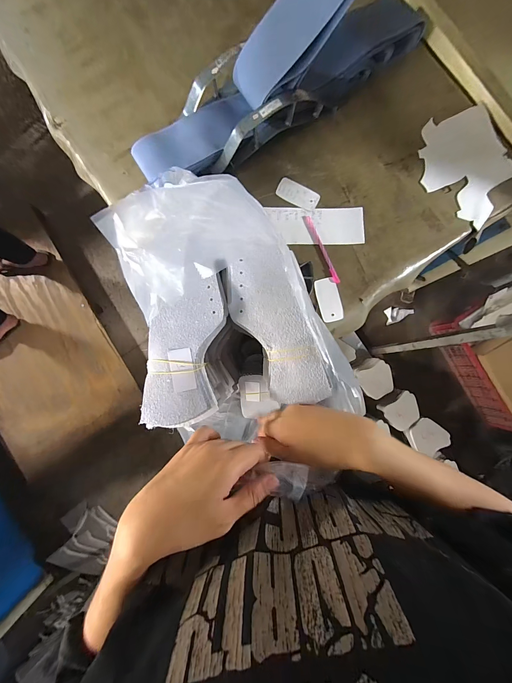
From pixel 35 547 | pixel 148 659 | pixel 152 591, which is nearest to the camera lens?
pixel 148 659

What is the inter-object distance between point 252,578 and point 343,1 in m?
0.871

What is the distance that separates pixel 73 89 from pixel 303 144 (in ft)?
1.926

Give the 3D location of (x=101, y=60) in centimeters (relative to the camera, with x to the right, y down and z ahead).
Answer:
(-38.6, -70.2, 68.2)

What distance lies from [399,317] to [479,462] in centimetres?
89.9

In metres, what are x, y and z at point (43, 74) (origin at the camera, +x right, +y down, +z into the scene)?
(-0.529, -0.666, 0.680)

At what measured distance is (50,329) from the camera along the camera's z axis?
4.047 feet

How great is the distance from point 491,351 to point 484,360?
0.151 feet

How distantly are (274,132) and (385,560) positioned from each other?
802mm

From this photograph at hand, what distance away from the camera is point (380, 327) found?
1.448 m

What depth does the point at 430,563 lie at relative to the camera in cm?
20.5

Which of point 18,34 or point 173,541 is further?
point 18,34

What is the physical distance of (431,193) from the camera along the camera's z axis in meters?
0.704

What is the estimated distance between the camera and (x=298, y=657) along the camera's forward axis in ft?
0.542

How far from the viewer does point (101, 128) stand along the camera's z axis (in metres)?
0.669

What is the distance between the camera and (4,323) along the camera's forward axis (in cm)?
118.9

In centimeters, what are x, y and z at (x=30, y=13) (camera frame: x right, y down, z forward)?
(-56.1, -81.7, 68.0)

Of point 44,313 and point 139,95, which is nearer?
point 139,95

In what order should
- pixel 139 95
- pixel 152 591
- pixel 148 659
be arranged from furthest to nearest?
pixel 139 95, pixel 152 591, pixel 148 659

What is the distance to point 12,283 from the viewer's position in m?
1.269

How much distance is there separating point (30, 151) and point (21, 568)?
78.81 inches

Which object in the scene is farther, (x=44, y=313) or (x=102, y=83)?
(x=44, y=313)

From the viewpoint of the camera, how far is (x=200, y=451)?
10.73 inches
